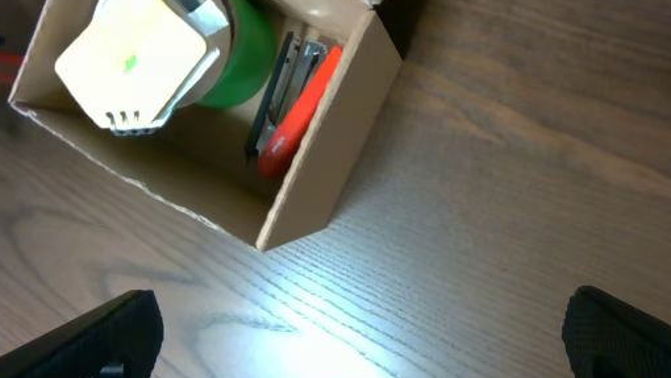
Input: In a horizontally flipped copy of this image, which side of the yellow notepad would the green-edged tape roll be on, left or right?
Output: left
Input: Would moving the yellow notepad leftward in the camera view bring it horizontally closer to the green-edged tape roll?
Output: no
